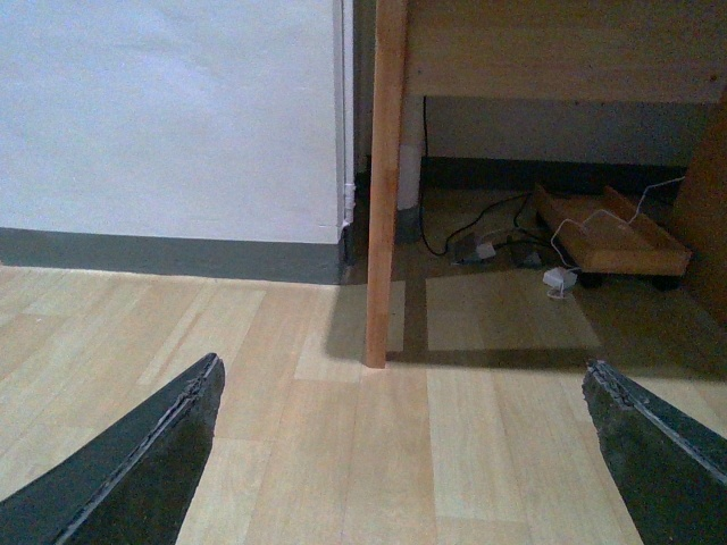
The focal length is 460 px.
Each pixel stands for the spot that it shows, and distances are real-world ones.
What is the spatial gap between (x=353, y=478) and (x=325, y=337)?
333mm

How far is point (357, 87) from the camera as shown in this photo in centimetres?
91.8

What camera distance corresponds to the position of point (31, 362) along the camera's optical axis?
33.78 inches

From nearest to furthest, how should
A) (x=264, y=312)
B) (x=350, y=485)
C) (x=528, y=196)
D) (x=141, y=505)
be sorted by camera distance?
(x=141, y=505) → (x=350, y=485) → (x=264, y=312) → (x=528, y=196)

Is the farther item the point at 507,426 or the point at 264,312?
the point at 264,312

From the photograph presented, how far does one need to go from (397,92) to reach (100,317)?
2.609 feet

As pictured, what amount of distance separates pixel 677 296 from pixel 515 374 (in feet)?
1.77

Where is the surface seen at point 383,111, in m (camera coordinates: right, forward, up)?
(0.028, 0.632, 0.234)

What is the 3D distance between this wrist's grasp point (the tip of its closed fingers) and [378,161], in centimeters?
59.6

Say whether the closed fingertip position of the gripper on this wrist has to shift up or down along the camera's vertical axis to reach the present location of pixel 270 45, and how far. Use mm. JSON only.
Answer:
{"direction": "up", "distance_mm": 458}

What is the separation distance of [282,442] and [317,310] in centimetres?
36.0

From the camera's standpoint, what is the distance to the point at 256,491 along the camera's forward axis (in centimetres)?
63.7

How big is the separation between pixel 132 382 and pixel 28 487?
854mm

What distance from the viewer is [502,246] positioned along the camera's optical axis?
1285mm

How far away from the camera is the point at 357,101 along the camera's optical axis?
0.93 m

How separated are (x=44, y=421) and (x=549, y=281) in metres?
1.06

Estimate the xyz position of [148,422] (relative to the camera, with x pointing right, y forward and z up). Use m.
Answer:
(-0.036, 0.075, -0.024)

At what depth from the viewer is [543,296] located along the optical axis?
42.17 inches

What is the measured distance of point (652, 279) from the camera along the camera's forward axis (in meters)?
1.13

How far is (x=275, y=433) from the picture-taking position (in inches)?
28.60

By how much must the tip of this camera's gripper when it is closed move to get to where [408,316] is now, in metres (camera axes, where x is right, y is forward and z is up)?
(0.091, 0.898, -0.060)

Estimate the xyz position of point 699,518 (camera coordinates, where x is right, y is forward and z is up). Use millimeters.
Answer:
(54, 72, -38)

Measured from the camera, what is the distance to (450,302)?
1.05 metres

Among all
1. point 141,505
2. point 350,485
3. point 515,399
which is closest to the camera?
point 141,505

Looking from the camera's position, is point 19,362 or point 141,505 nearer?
point 141,505

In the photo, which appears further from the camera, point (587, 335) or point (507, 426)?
point (587, 335)

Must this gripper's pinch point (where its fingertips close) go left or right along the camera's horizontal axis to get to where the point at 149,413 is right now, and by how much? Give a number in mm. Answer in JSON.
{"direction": "left", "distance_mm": 46}
